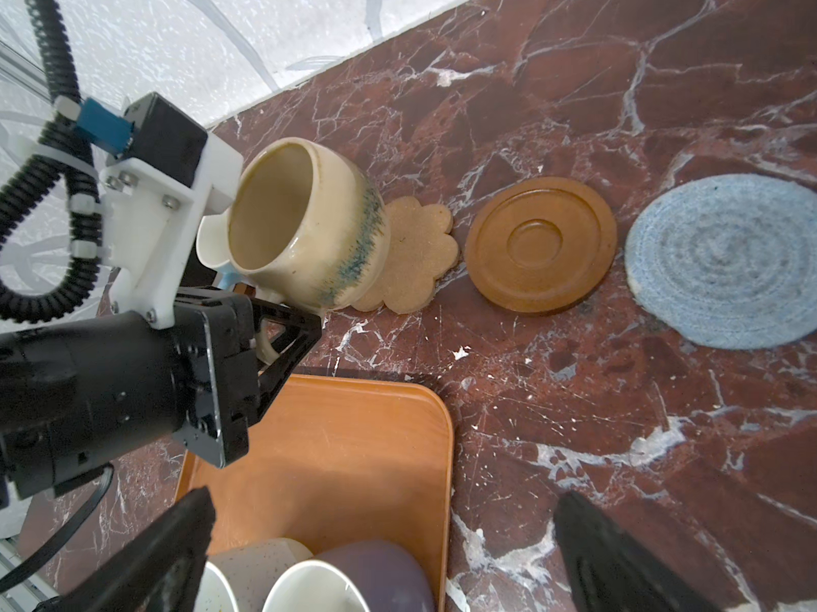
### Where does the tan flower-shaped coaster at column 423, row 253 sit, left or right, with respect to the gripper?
right

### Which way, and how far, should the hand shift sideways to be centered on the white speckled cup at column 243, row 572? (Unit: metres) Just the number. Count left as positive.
+0.086

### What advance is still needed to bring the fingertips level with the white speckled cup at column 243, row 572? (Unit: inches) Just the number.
2.7

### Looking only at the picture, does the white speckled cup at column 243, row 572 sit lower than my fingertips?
yes

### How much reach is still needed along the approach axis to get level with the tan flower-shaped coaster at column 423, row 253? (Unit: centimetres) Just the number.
24.9

